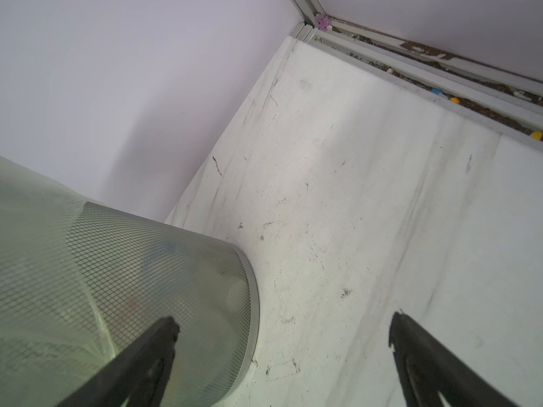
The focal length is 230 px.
(1) Could you tell me how far to the left or right the bin at <135, 275> is from the fingers?
Solution: 13.5 cm to the left
(2) remaining TCP advance to the bin at <135, 275>?
Solution: 9.5 cm
